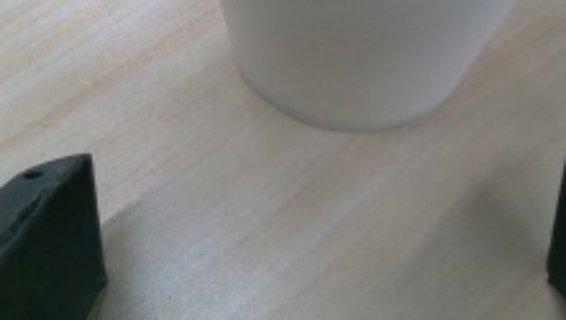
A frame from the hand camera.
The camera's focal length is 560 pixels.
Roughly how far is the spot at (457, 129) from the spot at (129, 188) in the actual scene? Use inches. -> 2.7 inches
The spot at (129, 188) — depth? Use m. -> 0.111 meters
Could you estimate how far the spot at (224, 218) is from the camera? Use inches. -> 4.3 inches
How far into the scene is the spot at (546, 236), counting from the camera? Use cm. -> 10.9 centimeters
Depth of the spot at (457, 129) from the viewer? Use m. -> 0.119 meters
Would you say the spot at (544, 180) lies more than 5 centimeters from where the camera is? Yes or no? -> Yes
